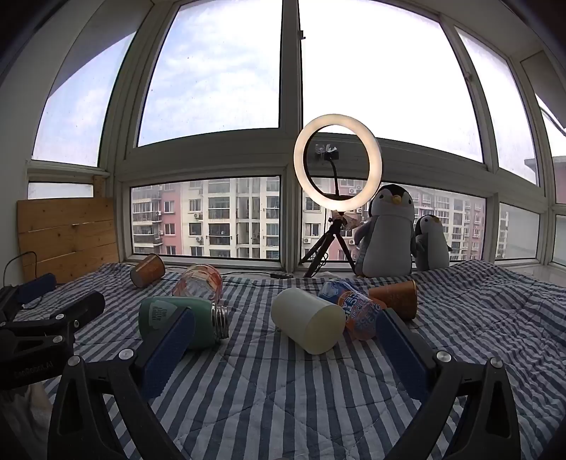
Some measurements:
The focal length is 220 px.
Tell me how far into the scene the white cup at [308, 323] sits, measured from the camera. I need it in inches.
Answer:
The white cup at [308, 323] has a depth from the camera of 9.7 in.
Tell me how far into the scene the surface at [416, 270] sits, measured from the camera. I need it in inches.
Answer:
The surface at [416, 270] has a depth from the camera of 23.6 in.
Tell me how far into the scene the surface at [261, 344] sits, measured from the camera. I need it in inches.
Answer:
The surface at [261, 344] has a depth from the camera of 11.3 in.
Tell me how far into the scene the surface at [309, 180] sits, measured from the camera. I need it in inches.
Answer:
The surface at [309, 180] has a depth from the camera of 22.9 in.
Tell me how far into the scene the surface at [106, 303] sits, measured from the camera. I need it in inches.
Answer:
The surface at [106, 303] has a depth from the camera of 13.4 in.
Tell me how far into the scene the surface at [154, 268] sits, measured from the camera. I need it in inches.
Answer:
The surface at [154, 268] has a depth from the camera of 19.1 in.
